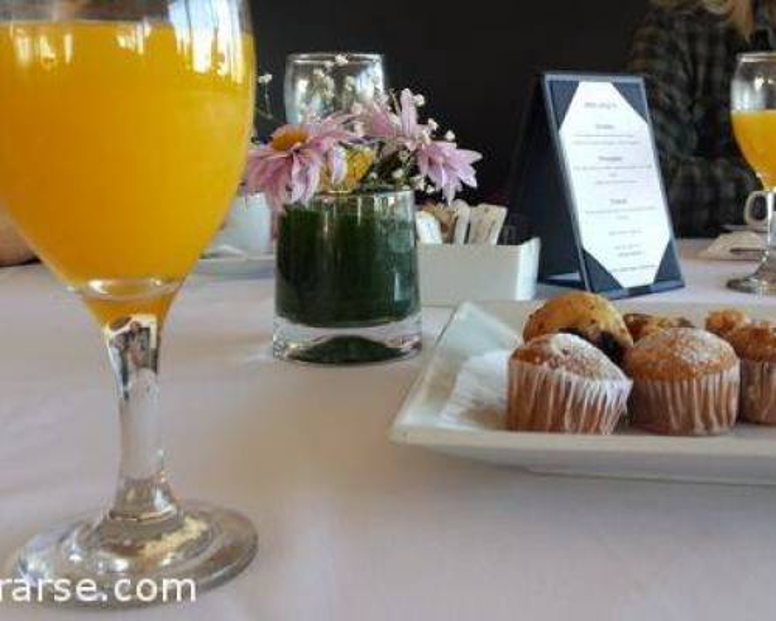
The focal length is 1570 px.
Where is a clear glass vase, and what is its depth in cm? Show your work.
Position in the image: (348, 280)
Edge pixels: (336, 364), (360, 194)
Apparent size = sqrt((360 - 336)**2 + (364 - 194)**2) = 172 px
True size ~ 9.0 cm
Distance = focal length * true size / apparent size = 1570 * 9.0 / 172 = 82.2 cm
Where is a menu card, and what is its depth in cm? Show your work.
Position in the image: (596, 185)
Edge pixels: (567, 75), (626, 295)
Apparent size = sqrt((626 - 567)**2 + (295 - 75)**2) = 228 px
True size ~ 15.1 cm
Distance = focal length * true size / apparent size = 1570 * 15.1 / 228 = 104.0 cm
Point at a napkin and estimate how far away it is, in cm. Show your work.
Position in the image: (480, 393)
Edge pixels: (464, 426), (498, 350)
Apparent size = sqrt((498 - 464)**2 + (426 - 350)**2) = 83 px
True size ~ 3.8 cm
Distance = focal length * true size / apparent size = 1570 * 3.8 / 83 = 71.9 cm
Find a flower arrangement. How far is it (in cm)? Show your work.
Position in the image: (360, 154)
Edge pixels: (249, 163), (478, 154)
Apparent size = sqrt((478 - 249)**2 + (163 - 154)**2) = 229 px
True size ~ 12.2 cm
Distance = focal length * true size / apparent size = 1570 * 12.2 / 229 = 83.6 cm
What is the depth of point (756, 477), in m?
0.617
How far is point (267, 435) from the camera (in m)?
0.690
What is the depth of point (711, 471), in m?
0.613
